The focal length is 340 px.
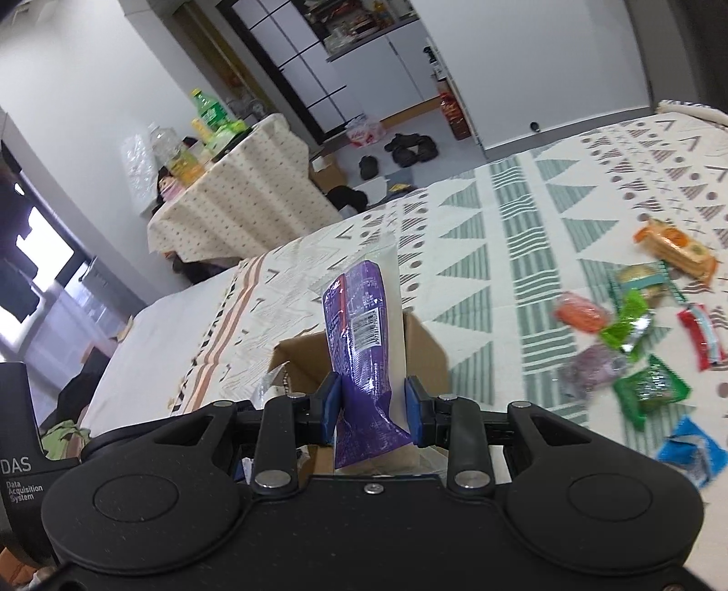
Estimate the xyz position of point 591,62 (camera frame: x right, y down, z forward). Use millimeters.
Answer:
(909, -985, 931)

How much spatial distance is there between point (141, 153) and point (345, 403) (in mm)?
1899

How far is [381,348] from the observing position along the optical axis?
133 millimetres

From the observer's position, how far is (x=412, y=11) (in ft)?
6.43

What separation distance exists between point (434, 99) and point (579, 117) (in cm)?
133.6

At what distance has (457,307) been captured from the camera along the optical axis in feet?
1.25

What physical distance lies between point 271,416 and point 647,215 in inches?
17.05

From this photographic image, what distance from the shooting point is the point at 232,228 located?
0.84 metres

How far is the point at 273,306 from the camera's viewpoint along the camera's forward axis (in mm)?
611

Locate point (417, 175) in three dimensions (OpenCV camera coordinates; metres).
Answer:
(0.226, -0.630, 1.644)

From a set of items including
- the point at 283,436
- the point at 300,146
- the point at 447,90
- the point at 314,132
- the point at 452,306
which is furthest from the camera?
the point at 314,132

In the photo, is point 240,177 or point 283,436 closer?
point 283,436

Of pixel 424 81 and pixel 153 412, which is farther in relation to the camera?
pixel 424 81

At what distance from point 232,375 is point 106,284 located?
6.143 feet

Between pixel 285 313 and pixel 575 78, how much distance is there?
1449mm

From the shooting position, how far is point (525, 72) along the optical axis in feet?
3.50

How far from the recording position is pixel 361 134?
2.30 meters

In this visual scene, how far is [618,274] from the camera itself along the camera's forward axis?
0.27 metres

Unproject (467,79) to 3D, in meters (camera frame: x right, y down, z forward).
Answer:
(0.386, -0.904, 1.153)

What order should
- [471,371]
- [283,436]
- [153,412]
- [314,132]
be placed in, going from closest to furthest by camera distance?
[283,436], [471,371], [153,412], [314,132]

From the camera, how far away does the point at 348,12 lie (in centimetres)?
203.6

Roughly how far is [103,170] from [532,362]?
6.329 ft

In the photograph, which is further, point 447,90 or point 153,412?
point 447,90
